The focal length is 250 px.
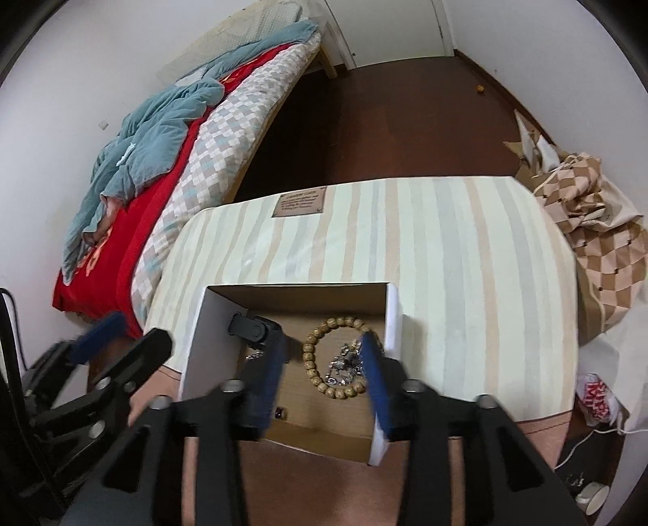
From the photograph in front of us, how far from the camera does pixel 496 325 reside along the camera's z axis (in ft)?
0.59

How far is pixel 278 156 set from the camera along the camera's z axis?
4.067 feet

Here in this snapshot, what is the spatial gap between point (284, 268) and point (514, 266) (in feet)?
0.83

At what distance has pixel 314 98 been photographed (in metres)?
1.46

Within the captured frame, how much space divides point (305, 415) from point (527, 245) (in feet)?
0.90

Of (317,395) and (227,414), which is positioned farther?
(317,395)

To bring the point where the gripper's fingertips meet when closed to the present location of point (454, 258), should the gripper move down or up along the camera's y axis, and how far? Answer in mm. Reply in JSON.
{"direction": "up", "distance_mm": 52}

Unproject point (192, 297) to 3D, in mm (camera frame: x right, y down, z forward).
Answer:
(-194, 34, 337)

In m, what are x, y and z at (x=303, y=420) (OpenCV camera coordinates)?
(-0.018, 0.138, 0.207)

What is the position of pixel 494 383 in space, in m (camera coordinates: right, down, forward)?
(0.146, 0.092, 0.159)

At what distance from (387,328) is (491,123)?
127.1cm

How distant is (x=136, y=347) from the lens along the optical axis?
94mm

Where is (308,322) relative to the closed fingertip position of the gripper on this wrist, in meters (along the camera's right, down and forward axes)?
(-0.015, 0.011, 0.120)

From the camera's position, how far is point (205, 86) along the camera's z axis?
0.64 m

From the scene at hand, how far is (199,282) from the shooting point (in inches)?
13.56

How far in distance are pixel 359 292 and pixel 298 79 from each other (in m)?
1.23

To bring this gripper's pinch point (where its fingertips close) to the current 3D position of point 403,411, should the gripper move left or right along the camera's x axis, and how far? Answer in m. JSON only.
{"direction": "right", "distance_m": 0.025}

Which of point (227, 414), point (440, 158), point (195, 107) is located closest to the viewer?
point (227, 414)

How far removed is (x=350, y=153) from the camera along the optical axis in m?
1.04

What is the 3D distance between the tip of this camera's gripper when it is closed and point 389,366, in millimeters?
45

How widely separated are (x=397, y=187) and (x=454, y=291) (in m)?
0.14

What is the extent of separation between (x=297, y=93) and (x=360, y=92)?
2.052 ft

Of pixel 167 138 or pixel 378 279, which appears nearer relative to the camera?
pixel 378 279

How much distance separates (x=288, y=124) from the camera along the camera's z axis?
1387 millimetres

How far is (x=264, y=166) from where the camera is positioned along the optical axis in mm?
1238

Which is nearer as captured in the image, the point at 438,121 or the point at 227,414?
the point at 227,414

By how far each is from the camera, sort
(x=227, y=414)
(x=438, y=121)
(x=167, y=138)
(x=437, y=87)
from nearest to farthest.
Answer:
(x=227, y=414), (x=167, y=138), (x=438, y=121), (x=437, y=87)
